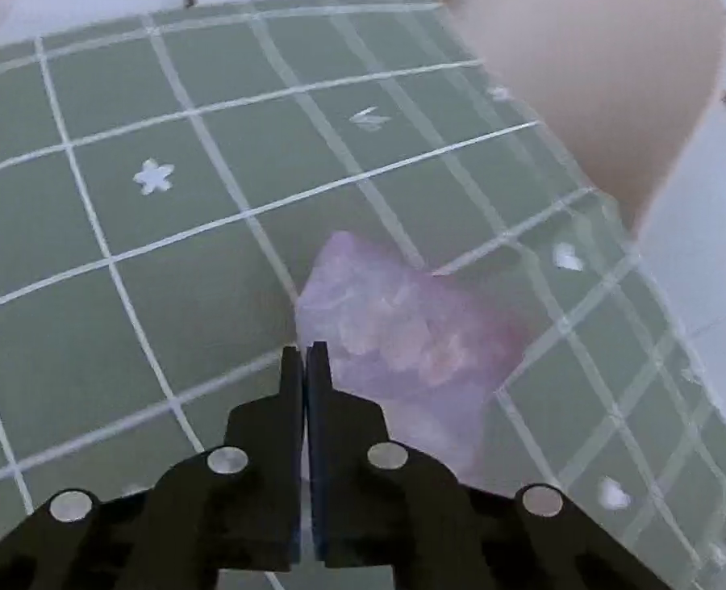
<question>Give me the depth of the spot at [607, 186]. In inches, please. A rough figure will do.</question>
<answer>27</answer>
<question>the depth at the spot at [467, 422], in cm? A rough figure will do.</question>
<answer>16</answer>
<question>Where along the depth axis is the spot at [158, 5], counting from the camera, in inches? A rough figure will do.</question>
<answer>8</answer>
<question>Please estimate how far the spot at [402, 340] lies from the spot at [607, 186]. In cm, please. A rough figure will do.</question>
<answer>65</answer>
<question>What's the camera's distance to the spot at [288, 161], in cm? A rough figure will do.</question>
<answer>18</answer>
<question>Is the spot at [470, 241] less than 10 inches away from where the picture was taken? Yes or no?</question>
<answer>Yes.</answer>
